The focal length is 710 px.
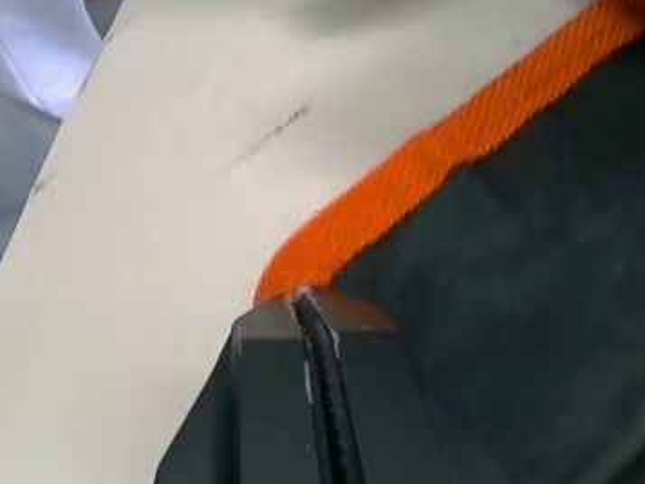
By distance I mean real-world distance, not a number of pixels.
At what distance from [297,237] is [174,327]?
2.3 cm

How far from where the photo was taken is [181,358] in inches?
3.81

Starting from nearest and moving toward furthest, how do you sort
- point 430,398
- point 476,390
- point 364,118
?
point 430,398, point 476,390, point 364,118

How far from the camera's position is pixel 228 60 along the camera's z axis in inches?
5.12

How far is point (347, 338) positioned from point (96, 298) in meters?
0.045

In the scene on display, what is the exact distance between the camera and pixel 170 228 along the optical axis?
0.111 metres

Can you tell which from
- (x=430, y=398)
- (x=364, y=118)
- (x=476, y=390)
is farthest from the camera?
(x=364, y=118)

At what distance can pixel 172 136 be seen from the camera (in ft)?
0.397

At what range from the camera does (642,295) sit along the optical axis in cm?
10.0

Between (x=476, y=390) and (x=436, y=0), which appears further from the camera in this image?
(x=436, y=0)

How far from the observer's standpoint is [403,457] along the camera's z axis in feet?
0.209

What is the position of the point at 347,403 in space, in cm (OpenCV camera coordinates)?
(0.2, 1.5, 6.8)

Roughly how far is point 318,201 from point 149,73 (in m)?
0.043

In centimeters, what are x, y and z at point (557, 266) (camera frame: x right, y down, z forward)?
(3.2, 0.3, 10.3)

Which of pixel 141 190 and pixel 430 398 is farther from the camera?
pixel 141 190

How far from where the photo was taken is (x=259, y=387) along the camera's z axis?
2.78 inches

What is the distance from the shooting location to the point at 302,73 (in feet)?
0.416

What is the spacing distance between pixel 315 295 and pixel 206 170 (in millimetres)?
32

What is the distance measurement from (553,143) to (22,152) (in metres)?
0.265

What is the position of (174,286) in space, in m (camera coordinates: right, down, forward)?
(-0.022, 0.007, 0.105)

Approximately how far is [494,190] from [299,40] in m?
0.046

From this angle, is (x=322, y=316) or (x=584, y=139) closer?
(x=322, y=316)

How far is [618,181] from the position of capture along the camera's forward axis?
0.109 metres
